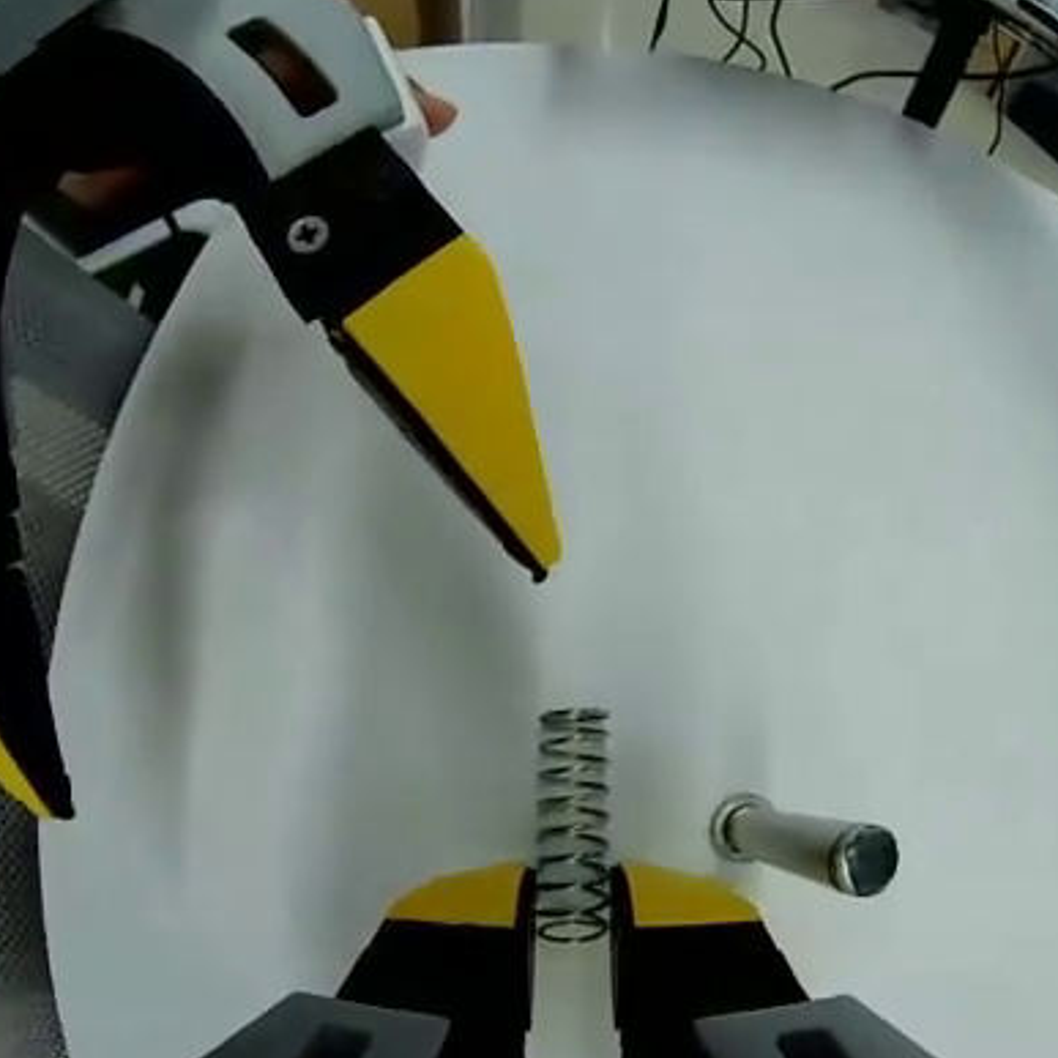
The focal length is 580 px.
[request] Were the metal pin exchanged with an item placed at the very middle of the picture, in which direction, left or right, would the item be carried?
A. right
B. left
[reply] A.
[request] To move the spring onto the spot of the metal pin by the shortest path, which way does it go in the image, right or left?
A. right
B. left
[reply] A.
